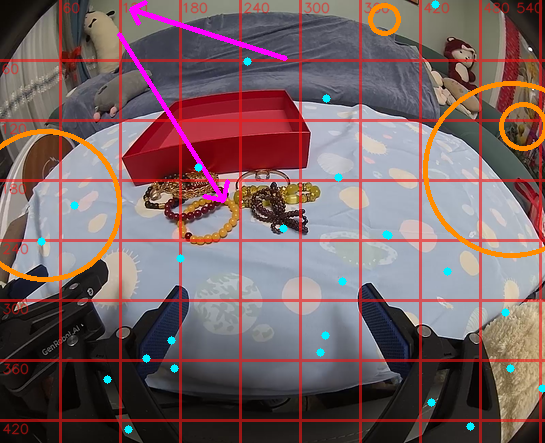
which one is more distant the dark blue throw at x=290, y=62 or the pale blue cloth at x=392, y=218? dark blue throw
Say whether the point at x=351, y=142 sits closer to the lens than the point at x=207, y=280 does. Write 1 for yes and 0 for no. 0
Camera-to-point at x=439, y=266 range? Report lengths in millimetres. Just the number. 159
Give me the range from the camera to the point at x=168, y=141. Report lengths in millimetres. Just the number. 329
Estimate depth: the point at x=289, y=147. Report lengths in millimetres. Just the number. 232
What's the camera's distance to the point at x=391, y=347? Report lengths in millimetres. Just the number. 69
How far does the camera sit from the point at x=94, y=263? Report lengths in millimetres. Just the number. 110
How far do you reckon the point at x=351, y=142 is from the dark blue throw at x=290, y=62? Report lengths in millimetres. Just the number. 1082
